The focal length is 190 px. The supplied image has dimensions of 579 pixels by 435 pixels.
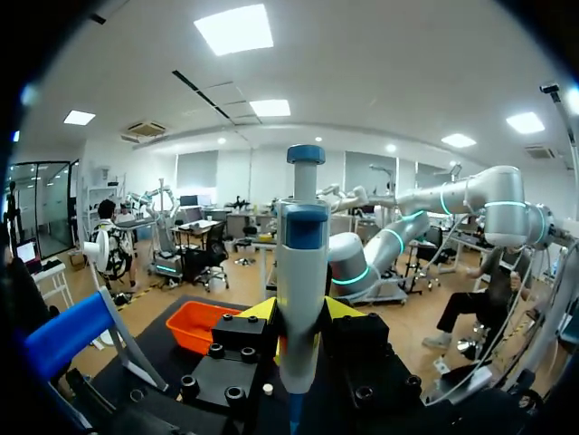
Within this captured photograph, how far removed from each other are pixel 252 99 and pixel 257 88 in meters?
0.345

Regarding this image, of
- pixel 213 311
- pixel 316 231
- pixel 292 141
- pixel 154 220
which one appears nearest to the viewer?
pixel 316 231

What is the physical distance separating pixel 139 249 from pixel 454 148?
24.946 feet

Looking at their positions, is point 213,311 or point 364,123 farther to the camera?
point 364,123

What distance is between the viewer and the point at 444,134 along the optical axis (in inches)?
100.82

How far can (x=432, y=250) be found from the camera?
7.548ft

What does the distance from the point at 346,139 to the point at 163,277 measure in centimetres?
437.5

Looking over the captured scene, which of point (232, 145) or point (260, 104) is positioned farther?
point (232, 145)

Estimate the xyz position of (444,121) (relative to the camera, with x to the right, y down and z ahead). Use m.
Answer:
(2.379, -1.707, 2.086)

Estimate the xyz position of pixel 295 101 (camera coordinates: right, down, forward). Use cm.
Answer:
(-4.4, -188.3, 243.7)

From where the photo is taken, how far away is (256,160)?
4.940 metres

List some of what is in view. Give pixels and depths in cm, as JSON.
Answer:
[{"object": "pipette", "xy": [300, 273], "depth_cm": 8.4}]

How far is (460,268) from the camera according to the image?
2.899m

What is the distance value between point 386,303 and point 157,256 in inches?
124.35

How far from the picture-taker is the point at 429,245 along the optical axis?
200.9cm

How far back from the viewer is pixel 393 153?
4.506m

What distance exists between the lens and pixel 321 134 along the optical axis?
12.172 ft

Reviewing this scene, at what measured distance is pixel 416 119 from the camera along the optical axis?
2.371 metres
